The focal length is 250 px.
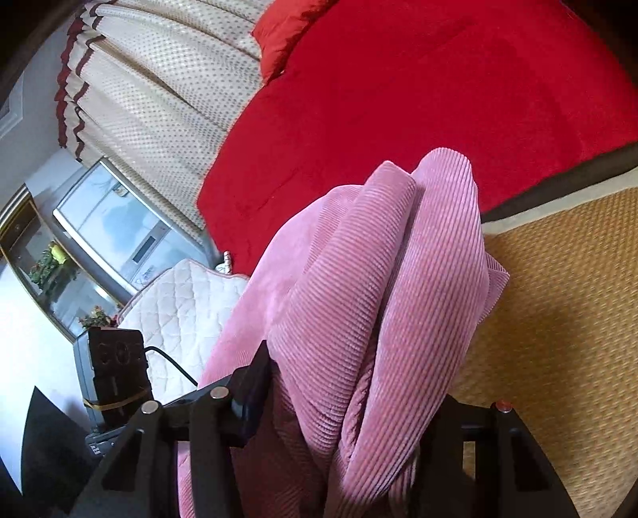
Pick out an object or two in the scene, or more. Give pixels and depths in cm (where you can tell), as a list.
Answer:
- screen [116,227]
- white quilted cushion [180,303]: 86.5 cm

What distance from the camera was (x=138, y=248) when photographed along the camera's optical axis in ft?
4.071

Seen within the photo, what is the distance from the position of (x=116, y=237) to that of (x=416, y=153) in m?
1.698

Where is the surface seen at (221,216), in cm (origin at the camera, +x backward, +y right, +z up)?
(-89.9, -41.2, 25.1)

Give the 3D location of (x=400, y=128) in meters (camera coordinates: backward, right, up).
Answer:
(-0.393, 0.146, 0.290)

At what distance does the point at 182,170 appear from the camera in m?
1.143

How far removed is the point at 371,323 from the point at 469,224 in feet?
0.155

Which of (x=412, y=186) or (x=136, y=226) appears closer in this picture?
(x=412, y=186)

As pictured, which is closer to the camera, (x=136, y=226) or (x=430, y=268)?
(x=430, y=268)

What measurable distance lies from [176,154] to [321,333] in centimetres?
147.6

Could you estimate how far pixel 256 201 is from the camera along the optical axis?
729 mm

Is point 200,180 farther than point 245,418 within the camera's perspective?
Yes

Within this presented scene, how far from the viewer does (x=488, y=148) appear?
0.303m

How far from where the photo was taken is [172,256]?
1.388 meters

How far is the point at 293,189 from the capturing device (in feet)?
2.022

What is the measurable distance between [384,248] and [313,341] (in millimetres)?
39

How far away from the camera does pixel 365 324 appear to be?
76 millimetres

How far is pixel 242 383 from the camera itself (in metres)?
0.077
